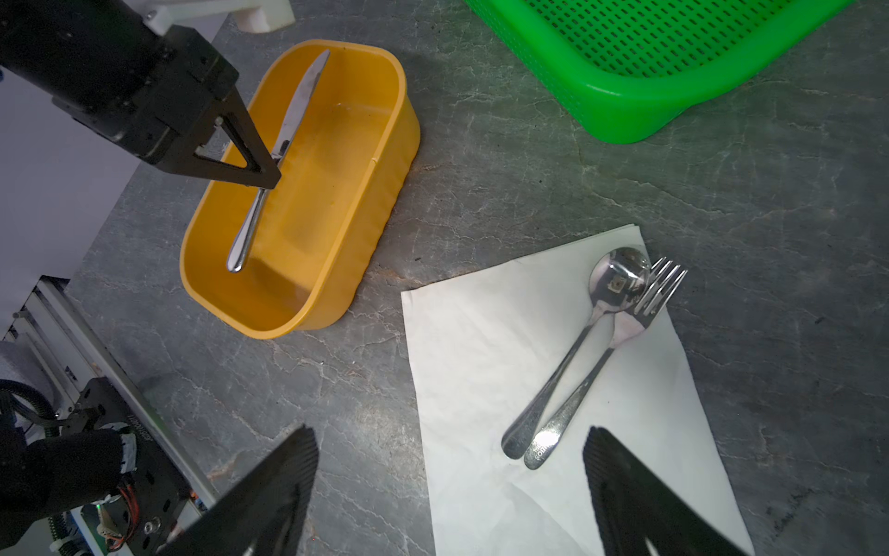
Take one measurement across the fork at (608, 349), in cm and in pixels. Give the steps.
True size ≈ 16.9 cm
Edges: (524, 459), (675, 264)
Apparent size = √((675 - 524)² + (459 - 264)²) = 247 px
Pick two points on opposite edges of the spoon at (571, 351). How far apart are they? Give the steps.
True size ≈ 16.4 cm
Edges: (505, 454), (638, 249)
Apparent size = √((638 - 505)² + (454 - 249)²) = 244 px
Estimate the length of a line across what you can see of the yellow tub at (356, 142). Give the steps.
True size ≈ 24.3 cm
Edges: (240, 331), (367, 45)
Apparent size = √((367 - 240)² + (331 - 45)²) = 313 px
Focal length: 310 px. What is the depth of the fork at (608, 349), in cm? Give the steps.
Distance = focal length · true size / apparent size = 310 · 16.9 / 247 = 21.2 cm
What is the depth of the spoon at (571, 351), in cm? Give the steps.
Distance = focal length · true size / apparent size = 310 · 16.4 / 244 = 20.8 cm
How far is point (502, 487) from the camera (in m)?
0.221
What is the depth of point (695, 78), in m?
0.155
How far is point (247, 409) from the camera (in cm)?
30.2
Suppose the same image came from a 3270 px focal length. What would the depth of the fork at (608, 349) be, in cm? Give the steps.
Distance = focal length · true size / apparent size = 3270 · 16.9 / 247 = 223.7 cm
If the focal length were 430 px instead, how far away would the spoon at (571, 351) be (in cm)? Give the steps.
Distance = focal length · true size / apparent size = 430 · 16.4 / 244 = 28.9 cm
